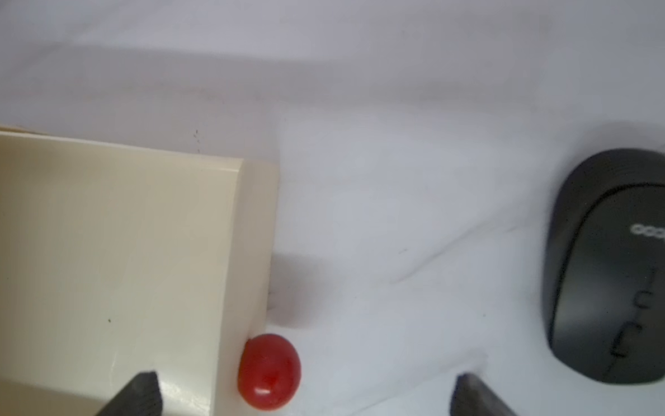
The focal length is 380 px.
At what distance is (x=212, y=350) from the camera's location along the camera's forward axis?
21.8 centimetres

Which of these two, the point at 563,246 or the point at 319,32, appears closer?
the point at 563,246

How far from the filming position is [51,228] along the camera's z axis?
0.22 meters

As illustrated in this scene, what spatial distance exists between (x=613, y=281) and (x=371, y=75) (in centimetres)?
14.0

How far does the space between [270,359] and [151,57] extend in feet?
0.56

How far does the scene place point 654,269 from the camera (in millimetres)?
166

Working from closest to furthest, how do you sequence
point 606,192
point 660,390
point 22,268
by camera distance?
point 606,192 < point 660,390 < point 22,268

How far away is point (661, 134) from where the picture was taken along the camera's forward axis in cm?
18.9

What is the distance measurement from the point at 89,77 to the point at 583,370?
0.30m

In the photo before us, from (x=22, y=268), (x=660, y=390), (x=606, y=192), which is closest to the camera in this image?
(x=606, y=192)

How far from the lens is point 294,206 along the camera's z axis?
8.22 inches

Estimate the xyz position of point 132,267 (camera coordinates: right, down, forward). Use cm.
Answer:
(-12.1, 3.3, 21.9)

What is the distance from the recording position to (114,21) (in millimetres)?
213

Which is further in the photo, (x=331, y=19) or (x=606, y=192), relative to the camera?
(x=331, y=19)

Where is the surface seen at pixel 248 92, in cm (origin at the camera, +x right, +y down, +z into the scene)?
(-4.9, -6.2, 20.7)

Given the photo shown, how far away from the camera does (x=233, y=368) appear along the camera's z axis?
167 mm

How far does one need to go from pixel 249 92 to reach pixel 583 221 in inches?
6.81

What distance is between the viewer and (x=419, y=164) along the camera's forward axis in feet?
0.66

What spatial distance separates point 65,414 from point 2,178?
0.472ft

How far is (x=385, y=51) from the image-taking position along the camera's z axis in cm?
19.9

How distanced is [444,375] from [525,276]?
6.3 cm

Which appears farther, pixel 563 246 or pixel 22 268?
pixel 22 268

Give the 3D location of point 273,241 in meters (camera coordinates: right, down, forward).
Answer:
(-0.034, 0.017, 0.211)
